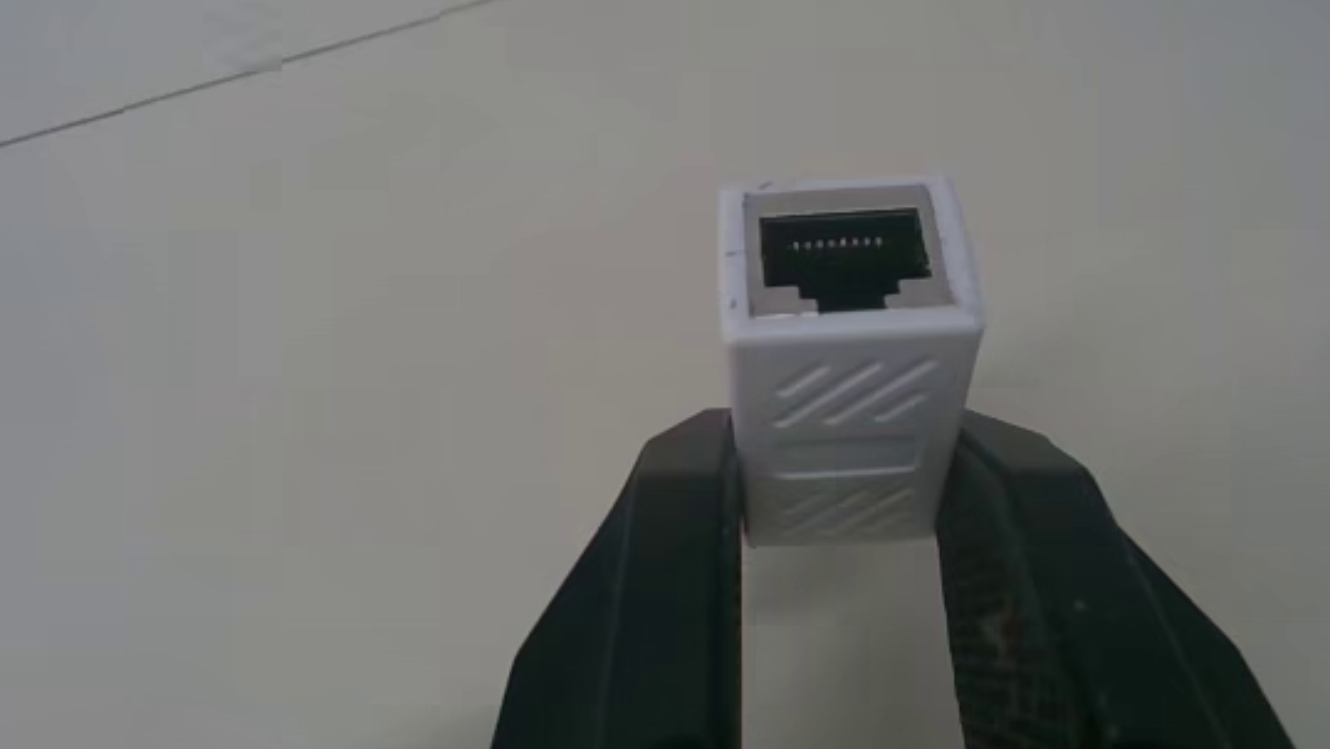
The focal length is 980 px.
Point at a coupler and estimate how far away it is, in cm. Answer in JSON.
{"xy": [849, 357], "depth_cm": 8.0}
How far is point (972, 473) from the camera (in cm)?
8.2
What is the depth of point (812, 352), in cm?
7.9
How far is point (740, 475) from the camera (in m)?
0.090
